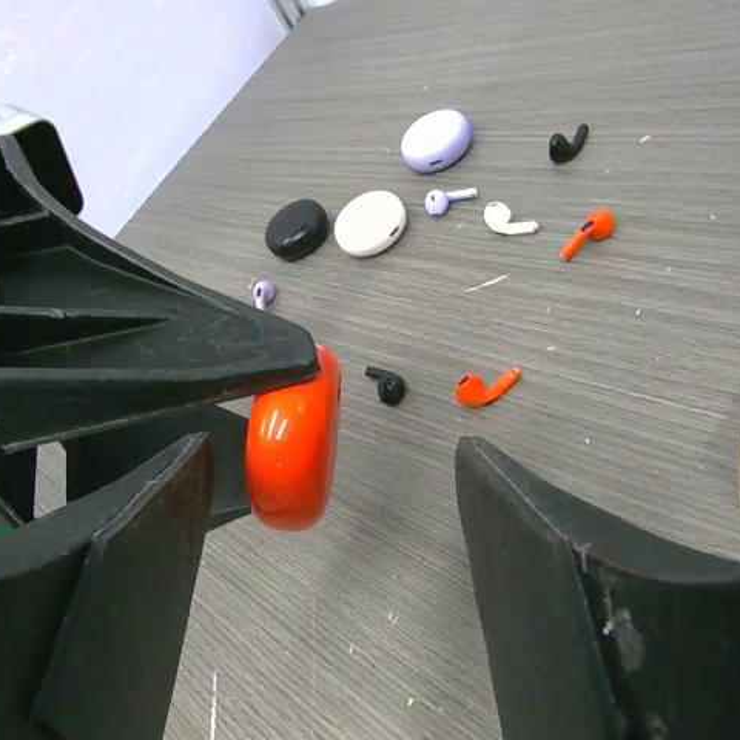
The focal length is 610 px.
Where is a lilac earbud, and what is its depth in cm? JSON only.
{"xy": [437, 201], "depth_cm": 38.1}
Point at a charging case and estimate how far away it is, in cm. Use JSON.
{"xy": [437, 139], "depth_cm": 40.2}
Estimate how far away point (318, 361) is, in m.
0.144
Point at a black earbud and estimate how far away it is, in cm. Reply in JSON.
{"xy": [563, 153], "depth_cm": 35.5}
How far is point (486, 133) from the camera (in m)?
0.411
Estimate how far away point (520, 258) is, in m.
0.336
